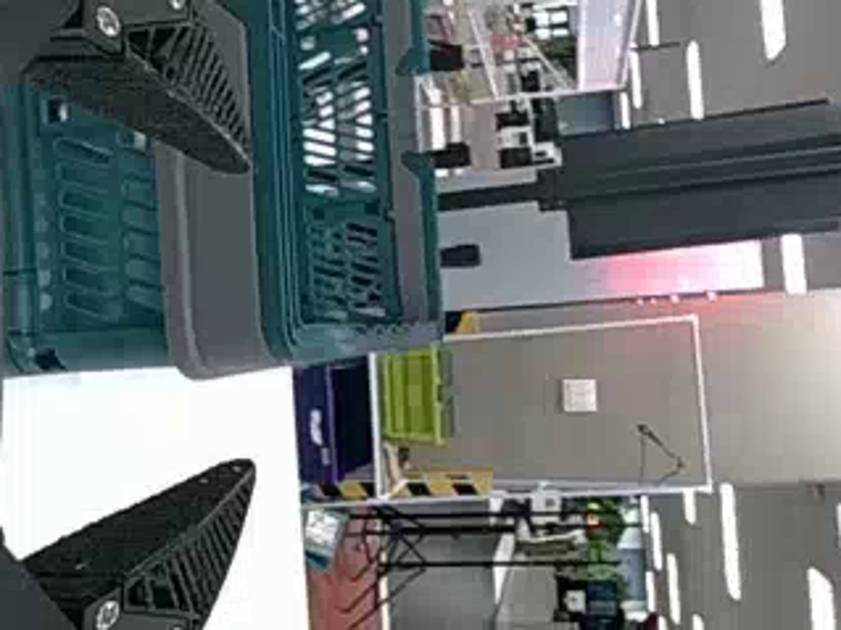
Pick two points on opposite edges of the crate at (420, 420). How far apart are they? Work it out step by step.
Real size ≈ 23.0 cm
Edge pixels: (384, 397), (450, 394)
Apparent size = √((450 - 384)² + (397 - 394)²) = 66 px
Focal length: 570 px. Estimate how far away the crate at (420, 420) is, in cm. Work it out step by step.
Depth = focal length × real size / apparent size = 570 × 23.0 / 66 = 198.6 cm
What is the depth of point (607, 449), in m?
2.169
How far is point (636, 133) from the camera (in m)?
1.530
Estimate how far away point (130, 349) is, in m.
0.284
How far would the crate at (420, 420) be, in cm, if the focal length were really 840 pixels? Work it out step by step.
Depth = focal length × real size / apparent size = 840 × 23.0 / 66 = 292.7 cm
